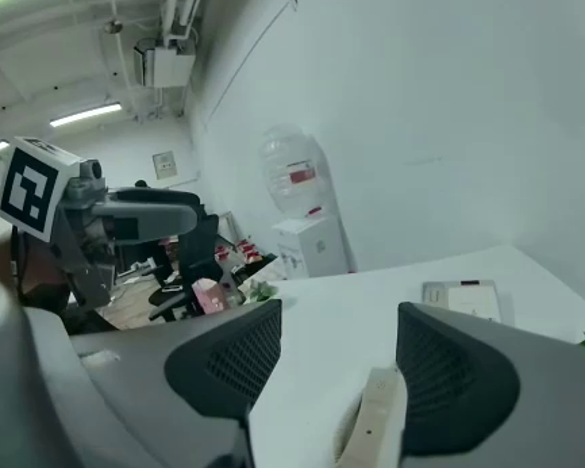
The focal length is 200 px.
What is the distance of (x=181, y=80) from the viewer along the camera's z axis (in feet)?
7.835

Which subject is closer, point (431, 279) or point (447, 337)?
point (447, 337)

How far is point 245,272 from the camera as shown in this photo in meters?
1.673

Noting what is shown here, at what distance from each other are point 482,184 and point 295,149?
82.0 cm

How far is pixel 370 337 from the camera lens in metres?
0.396

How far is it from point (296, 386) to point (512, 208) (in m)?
0.737

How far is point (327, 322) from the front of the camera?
0.486 metres

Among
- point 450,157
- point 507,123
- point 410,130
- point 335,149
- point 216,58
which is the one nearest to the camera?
point 507,123

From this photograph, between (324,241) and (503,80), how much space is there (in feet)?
3.267

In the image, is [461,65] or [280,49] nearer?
[461,65]

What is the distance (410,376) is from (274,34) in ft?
5.138

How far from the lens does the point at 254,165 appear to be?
5.858 feet

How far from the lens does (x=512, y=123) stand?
11.93 inches

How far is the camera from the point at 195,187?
4520 millimetres

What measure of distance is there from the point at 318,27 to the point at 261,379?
1204mm

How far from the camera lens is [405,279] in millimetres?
521

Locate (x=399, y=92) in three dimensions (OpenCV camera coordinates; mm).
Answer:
(362, -500, 551)

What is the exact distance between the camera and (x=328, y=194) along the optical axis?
1.066 metres

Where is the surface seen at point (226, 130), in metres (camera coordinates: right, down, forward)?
(-0.779, -1.122, 2.126)

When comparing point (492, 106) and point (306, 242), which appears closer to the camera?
point (492, 106)

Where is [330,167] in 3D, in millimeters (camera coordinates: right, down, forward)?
(189, -345, 1004)

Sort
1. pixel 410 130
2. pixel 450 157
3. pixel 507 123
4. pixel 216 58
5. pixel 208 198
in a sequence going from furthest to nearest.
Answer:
pixel 208 198, pixel 216 58, pixel 410 130, pixel 450 157, pixel 507 123

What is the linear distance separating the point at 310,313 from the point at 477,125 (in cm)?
73.3
